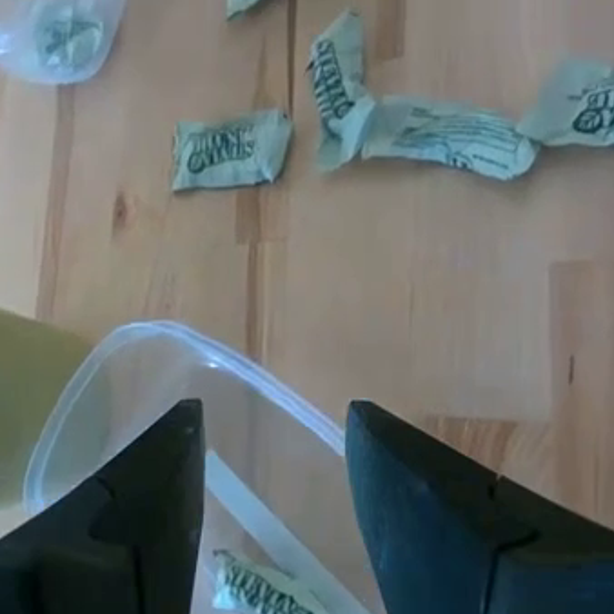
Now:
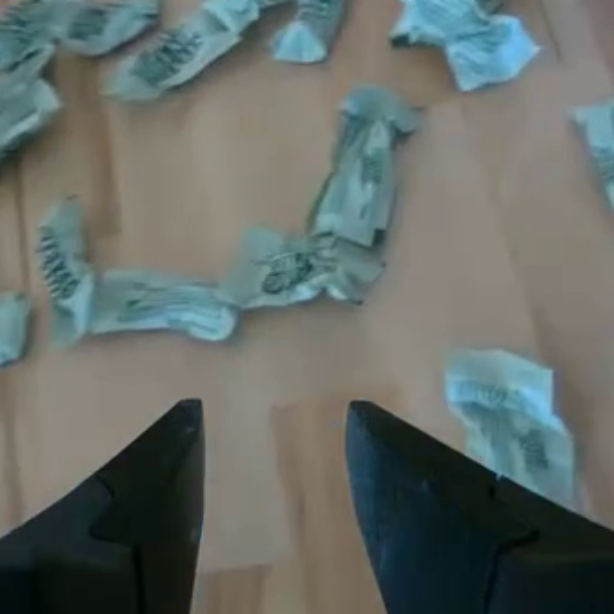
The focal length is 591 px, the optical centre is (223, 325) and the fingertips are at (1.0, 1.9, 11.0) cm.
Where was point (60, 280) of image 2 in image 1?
[333, 100]
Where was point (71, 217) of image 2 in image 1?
[355, 32]
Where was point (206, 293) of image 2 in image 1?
[503, 123]
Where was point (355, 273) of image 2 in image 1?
out of view
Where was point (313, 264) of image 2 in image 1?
out of view
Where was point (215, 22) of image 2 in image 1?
out of view
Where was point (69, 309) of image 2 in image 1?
[338, 132]
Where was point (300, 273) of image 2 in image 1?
out of view
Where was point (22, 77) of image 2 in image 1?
out of view
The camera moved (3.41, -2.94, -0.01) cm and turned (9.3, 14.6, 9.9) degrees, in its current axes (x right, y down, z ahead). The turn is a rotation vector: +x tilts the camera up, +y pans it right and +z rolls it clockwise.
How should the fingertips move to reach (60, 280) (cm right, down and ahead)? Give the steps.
Match in image 1: (333, 100)
Lens distortion: small
Without the rotation = (333, 100) rotated by (-9.3, -14.6, -9.9) degrees = (150, 204)
Parallax in x = 150 - 60 = 90 px
Pixels from centre = 150 - 223 = -73 px
Depth = (focal length × move right - pixels from centre × move ahead) / parallax = (591 × 3.41 - (-73) × (-0.01)) / 90 = (2015.31 - 0.73) / 90 = 2014.58 / 90 = 22.4 cm
Right of the camera = (x - centre x) × depth / focal length = (60 - 223) × 22.4 / 591 = -6.2 cm
Down from the camera = (y - centre y) × depth / focal length = (280 - 325) × 22.4 / 591 = -1.7 cm
From the fingertips = (right, down, depth) - fingertips = (-6.2, -1.7, 22.4) - (1.0, 1.9, 11.0) = (-7.2, -3.6, 11.4) cm
Between the fingers? no
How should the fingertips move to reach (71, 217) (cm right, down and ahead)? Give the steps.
Match in image 1: (355, 32)
Lens distortion: small
Without the rotation = (355, 32) rotated by (-9.3, -14.6, -9.9) degrees = (159, 142)
Parallax in x = 159 - 71 = 88 px
Pixels from centre = 159 - 223 = -64 px
Depth = (focal length × move right - pixels from centre × move ahead) / parallax = (591 × 3.41 - (-64) × (-0.01)) / 88 = (2015.31 - 0.64) / 88 = 2014.67 / 88 = 22.9 cm
Right of the camera = (x - centre x) × depth / focal length = (71 - 223) × 22.9 / 591 = -5.9 cm
Down from the camera = (y - centre y) × depth / focal length = (217 - 325) × 22.9 / 591 = -4.2 cm
From the fingertips = (right, down, depth) - fingertips = (-5.9, -4.2, 22.9) - (1.0, 1.9, 11.0) = (-6.9, -6.1, 11.9) cm
Between the fingers? no
